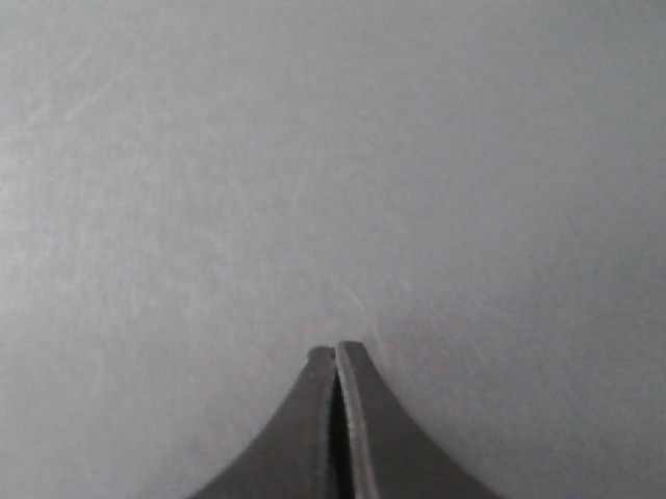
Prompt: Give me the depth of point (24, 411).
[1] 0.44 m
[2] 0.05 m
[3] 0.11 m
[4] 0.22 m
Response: [3]

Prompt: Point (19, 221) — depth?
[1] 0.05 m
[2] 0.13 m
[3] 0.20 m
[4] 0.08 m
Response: [2]

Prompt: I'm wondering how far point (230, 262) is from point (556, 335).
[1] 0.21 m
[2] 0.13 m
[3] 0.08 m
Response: [3]

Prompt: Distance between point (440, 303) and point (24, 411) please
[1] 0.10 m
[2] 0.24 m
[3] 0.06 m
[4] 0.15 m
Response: [1]

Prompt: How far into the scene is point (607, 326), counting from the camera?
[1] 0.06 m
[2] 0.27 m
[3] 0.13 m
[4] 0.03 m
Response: [3]

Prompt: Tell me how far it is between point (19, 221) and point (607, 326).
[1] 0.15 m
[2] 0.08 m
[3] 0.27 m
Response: [1]

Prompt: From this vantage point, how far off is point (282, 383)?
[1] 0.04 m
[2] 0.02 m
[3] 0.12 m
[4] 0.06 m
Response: [3]

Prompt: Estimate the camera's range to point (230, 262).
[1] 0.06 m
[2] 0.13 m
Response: [2]

